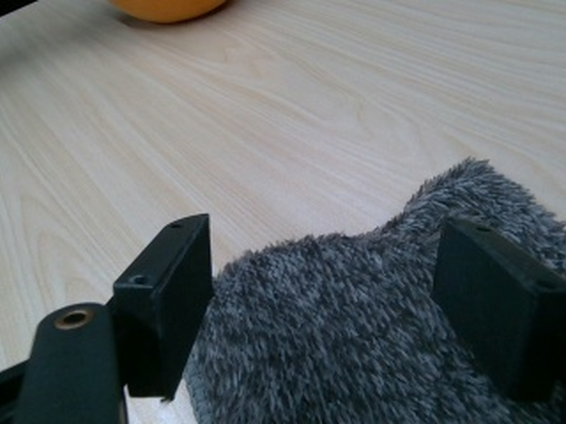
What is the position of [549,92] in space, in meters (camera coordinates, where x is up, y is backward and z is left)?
(0.065, -0.205, -0.144)

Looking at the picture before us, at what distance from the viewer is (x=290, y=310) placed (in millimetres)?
124

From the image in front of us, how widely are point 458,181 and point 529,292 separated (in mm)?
88

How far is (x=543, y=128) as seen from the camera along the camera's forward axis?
0.623ft

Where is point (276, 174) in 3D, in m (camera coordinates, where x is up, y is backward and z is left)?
(0.020, -0.204, 0.003)

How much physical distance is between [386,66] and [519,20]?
0.321ft

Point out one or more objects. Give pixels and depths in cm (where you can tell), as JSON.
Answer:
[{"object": "cloth", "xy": [372, 345], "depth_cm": 11.8}, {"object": "plush", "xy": [163, 9]}]

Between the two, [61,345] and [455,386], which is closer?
[61,345]

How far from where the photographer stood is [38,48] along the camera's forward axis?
376 mm

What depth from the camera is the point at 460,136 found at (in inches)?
7.73

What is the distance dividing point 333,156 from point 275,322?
0.109 m

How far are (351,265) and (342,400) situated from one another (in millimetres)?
41

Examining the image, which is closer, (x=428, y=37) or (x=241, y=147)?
(x=241, y=147)

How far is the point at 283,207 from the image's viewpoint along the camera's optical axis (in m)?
0.188

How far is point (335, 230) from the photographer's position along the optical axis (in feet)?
0.572

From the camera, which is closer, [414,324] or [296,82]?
[414,324]

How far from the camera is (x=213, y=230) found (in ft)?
0.616

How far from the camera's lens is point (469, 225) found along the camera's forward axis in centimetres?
9.0
